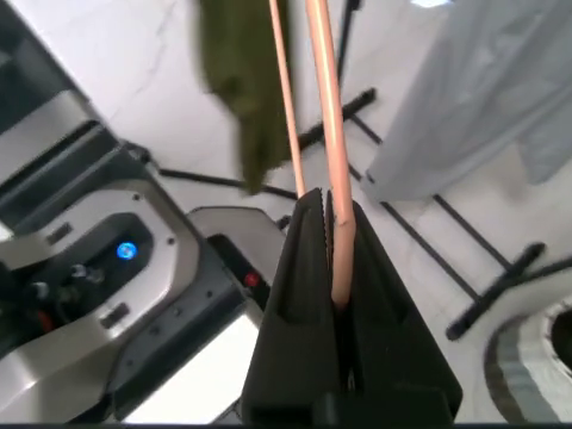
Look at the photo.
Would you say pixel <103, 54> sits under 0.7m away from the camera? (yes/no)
No.

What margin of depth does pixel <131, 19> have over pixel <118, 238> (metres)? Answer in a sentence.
Along the optical axis, pixel <131, 19> is offset behind pixel <118, 238> by 1.04m.

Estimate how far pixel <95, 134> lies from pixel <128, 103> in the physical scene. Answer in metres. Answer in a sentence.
The estimated distance from pixel <95, 134> to pixel <128, 103> is 0.99m.

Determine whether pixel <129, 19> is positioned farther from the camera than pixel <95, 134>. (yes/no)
Yes.

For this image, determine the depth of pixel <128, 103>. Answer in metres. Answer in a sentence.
From the viewpoint of this photo, pixel <128, 103> is 1.30m away.

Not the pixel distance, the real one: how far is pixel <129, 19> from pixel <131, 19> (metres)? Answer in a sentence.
Pixel <129, 19> and pixel <131, 19> are 0.01m apart.

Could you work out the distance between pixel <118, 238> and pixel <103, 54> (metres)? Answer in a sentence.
Pixel <118, 238> and pixel <103, 54> are 1.25m apart.

